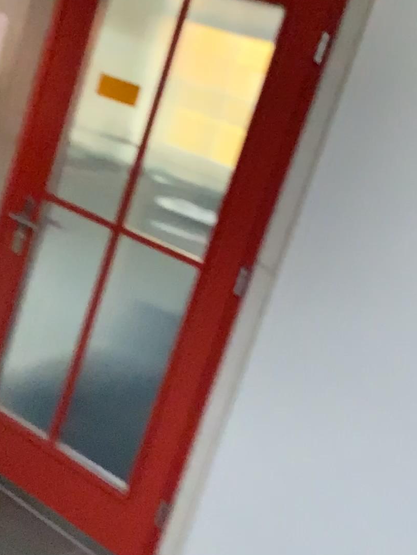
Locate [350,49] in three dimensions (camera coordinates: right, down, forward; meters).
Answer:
(0.41, -0.67, 2.37)

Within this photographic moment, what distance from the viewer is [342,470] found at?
2.42 metres

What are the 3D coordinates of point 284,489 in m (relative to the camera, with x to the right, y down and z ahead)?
(0.23, 0.65, 2.51)

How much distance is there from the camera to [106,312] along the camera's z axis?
9.63 feet

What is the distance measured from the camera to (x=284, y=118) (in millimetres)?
2570

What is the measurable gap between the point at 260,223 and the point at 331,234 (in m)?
0.27

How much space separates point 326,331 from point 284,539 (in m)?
0.66

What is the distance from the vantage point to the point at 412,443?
2.31m

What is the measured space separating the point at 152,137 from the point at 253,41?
47cm

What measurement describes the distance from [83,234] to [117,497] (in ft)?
3.19

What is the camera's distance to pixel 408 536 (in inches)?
91.4

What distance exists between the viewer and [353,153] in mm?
2386

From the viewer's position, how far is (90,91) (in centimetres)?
295

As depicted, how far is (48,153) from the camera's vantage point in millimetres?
3111

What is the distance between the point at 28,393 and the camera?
3.24 metres

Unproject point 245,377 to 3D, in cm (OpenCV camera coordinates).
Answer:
(12, 32, 257)
